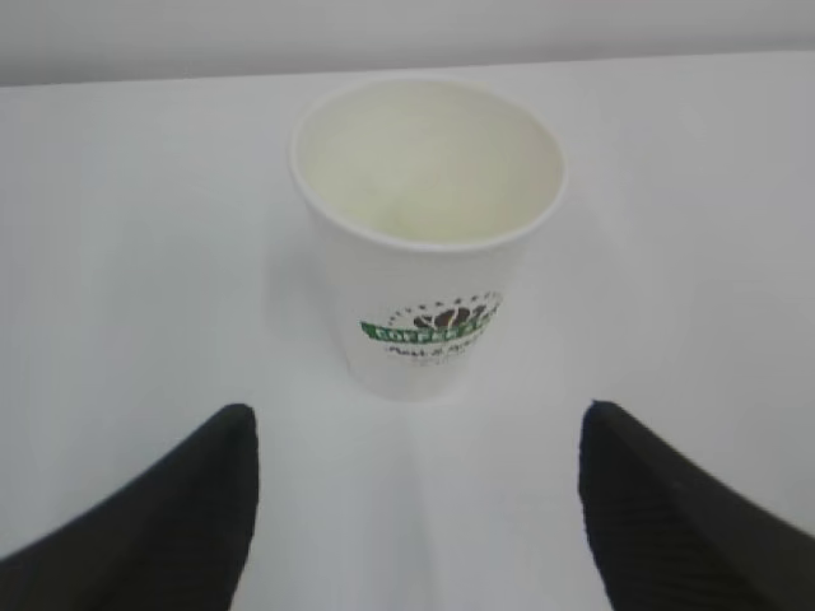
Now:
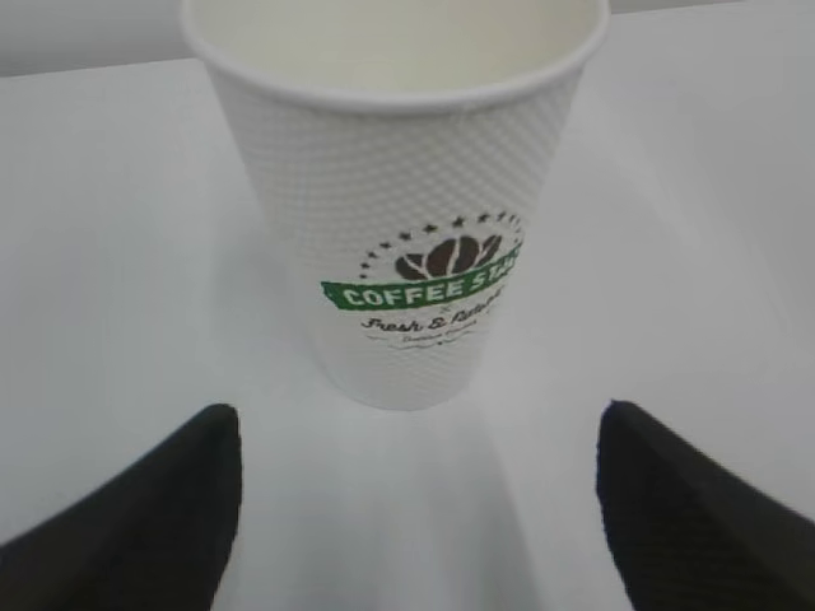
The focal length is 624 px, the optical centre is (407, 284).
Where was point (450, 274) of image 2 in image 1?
[449, 327]
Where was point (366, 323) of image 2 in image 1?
[388, 349]
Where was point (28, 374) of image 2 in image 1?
[127, 352]
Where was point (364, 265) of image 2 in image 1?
[392, 318]
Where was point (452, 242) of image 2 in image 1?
[453, 311]
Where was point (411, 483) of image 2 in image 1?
[409, 456]
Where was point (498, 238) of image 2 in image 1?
[483, 306]
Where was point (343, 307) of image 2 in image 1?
[373, 338]
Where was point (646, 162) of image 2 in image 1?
[617, 204]
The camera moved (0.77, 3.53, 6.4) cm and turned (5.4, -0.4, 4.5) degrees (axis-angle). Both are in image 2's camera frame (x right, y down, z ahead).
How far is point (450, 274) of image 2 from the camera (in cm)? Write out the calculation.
In image 1: (449, 327)
Lens distortion: small
With the camera's turn undone = (449, 327) rotated by (-5.4, 0.4, -4.5) degrees = (459, 383)
Shift in y = 383 − 274 = 109 px
Pixels from centre = 383 − 284 = 99 px
Depth = (focal length × move down − pixels from centre × move ahead) ÷ shift = (624 × 3.53 − 99 × 6.4) ÷ 109 = (2202.72 − 633.6) ÷ 109 = 1569.12 ÷ 109 = 14.4 cm
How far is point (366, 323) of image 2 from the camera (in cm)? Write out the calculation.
In image 1: (388, 349)
Lens distortion: small
With the camera's turn undone = (388, 349) rotated by (-5.4, 0.4, -4.5) degrees = (400, 410)
Shift in y = 410 − 323 = 87 px
Pixels from centre = 410 − 284 = 126 px
Depth = (focal length × move down − pixels from centre × move ahead) ÷ shift = (624 × 3.53 − 126 × 6.4) ÷ 87 = (2202.72 − 806.4) ÷ 87 = 1396.32 ÷ 87 = 16.0 cm
